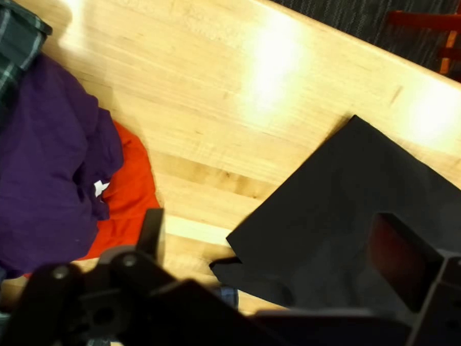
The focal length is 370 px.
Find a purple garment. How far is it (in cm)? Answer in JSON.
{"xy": [60, 154], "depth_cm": 31.0}
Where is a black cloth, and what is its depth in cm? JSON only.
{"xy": [301, 267], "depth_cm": 49.1}
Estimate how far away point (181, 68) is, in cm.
37.9
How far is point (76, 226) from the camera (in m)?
0.34
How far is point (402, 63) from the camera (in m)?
0.41
